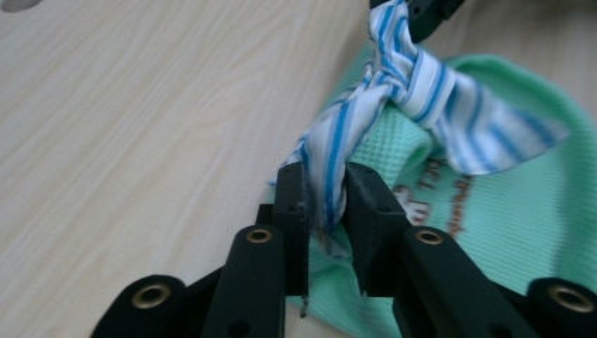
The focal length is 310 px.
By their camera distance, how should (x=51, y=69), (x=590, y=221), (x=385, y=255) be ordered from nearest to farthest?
(x=385, y=255) < (x=590, y=221) < (x=51, y=69)

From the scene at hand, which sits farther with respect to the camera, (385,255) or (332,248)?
(332,248)

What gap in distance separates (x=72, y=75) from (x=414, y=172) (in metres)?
0.26

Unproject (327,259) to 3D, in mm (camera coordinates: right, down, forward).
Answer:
(12, 36, 119)

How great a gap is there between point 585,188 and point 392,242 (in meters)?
0.14

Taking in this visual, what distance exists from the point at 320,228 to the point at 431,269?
49mm

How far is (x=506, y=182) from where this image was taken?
0.516 feet

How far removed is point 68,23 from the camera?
0.28 m

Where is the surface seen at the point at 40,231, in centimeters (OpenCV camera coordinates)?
(-14.9, 3.7, 17.5)

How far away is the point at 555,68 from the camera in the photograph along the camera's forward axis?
0.19 m

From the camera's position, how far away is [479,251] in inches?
5.62

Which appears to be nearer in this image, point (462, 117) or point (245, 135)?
point (462, 117)

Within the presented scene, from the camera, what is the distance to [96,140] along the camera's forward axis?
0.670ft

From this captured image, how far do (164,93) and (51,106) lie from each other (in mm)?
88

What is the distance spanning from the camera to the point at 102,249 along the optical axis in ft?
0.55

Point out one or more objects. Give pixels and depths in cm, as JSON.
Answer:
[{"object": "knot", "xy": [404, 75], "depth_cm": 10.8}]

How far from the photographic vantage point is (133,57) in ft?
0.80

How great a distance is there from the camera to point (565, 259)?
0.444ft
